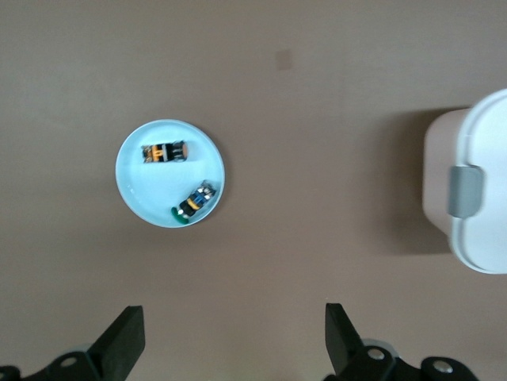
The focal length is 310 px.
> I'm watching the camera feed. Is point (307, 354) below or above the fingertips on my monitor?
Below
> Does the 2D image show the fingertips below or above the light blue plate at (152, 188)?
Below
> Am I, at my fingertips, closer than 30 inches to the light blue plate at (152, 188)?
Yes
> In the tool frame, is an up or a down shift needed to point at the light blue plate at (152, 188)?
Up
